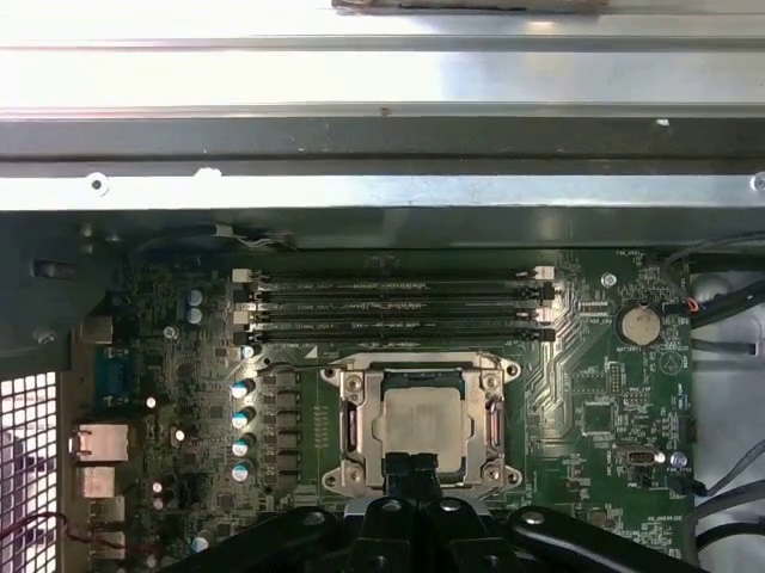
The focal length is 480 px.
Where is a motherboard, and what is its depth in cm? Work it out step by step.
Position in the image: (267, 375)
Endpoints: (99, 413), (690, 396)
Size in the image = √((690 − 99)² + (413 − 396)²) = 591 px
Actual size ≈ 29.9 cm
Depth = focal length × actual size ÷ size in the image = 480 × 29.9 ÷ 591 = 24.3 cm
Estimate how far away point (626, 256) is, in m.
0.25
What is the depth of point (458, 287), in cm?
24.5
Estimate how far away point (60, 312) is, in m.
0.18
